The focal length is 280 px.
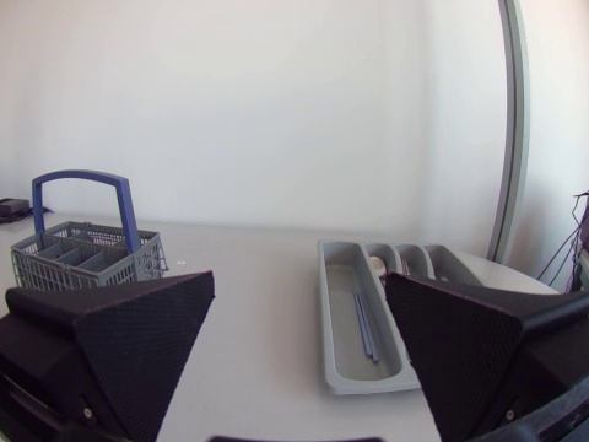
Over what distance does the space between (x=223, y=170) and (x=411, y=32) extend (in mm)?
717

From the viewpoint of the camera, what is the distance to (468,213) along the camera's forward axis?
0.813 m

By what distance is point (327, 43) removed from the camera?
678 millimetres

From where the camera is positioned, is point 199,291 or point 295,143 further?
point 295,143

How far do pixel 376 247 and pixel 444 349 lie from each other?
508 millimetres

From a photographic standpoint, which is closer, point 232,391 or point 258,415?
point 258,415

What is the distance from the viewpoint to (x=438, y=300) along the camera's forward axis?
0.068m

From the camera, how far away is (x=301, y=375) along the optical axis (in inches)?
11.29

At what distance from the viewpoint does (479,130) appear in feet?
2.412

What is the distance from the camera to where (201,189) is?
799 mm

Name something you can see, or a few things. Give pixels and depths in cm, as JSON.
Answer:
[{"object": "basket", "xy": [85, 251], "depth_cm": 31.1}, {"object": "organizer", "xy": [351, 350], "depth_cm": 32.9}]

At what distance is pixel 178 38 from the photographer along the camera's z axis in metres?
0.669

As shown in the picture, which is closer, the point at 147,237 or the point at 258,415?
the point at 258,415

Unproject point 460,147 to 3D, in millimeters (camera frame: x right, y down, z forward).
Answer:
(529, -228, 755)

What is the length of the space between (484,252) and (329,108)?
75.0cm

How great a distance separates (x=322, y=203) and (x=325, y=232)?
8.6 centimetres

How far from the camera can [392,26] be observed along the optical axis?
25.74 inches

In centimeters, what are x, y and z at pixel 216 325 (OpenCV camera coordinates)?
(-11.1, 15.0, 36.8)
